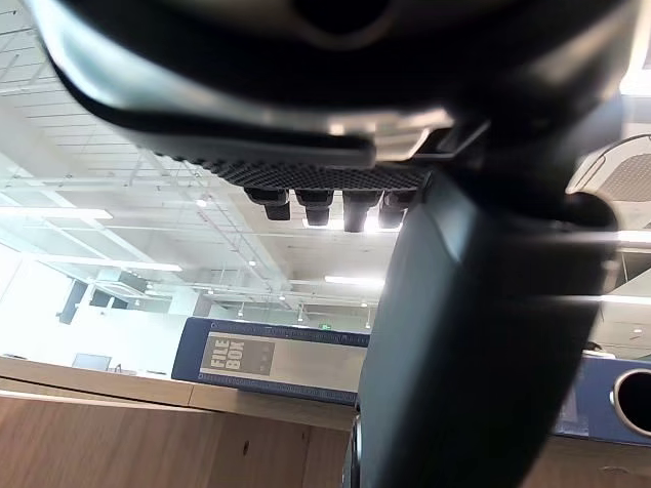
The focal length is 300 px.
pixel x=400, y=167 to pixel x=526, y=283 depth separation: 22 mm.
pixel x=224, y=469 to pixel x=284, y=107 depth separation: 220 mm.
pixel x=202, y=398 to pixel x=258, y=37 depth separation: 209 mm.
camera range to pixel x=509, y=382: 43 mm.
